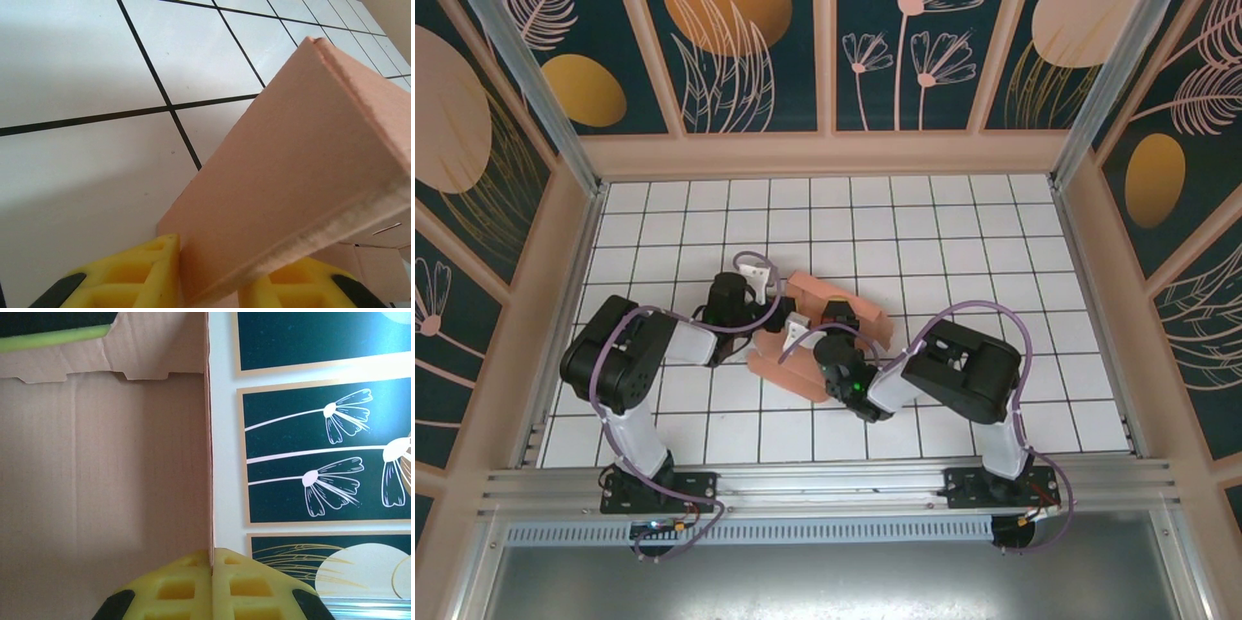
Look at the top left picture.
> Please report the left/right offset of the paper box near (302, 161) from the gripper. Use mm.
right: 21mm
